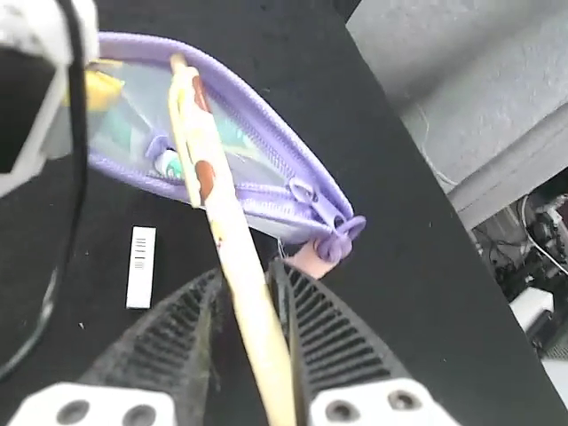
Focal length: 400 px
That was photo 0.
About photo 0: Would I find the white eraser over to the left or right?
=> Left.
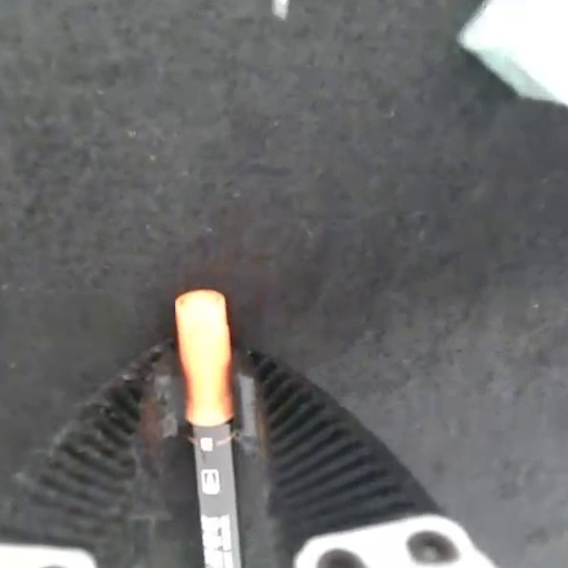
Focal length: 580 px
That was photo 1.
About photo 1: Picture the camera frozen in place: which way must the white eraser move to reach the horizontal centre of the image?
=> Left.
